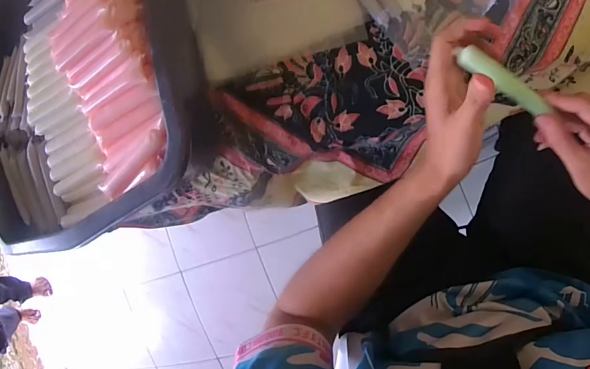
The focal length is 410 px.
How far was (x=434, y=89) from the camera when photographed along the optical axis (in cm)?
30.3

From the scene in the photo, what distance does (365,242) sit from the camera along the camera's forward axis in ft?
1.238

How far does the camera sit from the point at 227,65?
473 millimetres

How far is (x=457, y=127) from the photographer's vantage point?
0.293 meters

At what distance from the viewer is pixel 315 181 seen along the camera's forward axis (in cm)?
57.4

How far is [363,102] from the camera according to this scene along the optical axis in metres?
0.424

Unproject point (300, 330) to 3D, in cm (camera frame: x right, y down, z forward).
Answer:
(-0.2, 14.4, 39.0)

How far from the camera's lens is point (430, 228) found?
634mm

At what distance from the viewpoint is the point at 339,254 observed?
0.389 meters

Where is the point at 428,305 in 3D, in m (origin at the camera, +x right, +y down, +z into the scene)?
(0.147, 0.146, 0.447)

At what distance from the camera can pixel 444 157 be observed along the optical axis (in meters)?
0.316

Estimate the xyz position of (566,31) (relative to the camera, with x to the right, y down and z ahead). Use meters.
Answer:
(0.293, -0.163, 0.351)
